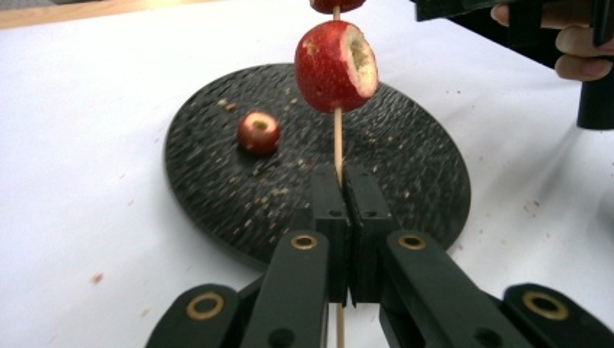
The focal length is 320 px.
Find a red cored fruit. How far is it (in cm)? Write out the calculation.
Pixel: (335, 68)
Opposite edges: (314, 27), (354, 108)
Size in pixels = √((354 − 314)² + (108 − 27)²) = 90 px
Actual size ≈ 2.6 cm
Distance from the camera = focal length × actual size ÷ size in pixels = 320 × 2.6 ÷ 90 = 9.2 cm
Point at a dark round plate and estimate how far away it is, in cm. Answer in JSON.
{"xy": [239, 192], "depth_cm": 19.2}
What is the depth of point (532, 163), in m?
0.28
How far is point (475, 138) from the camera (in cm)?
29.0
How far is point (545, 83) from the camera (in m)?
0.39
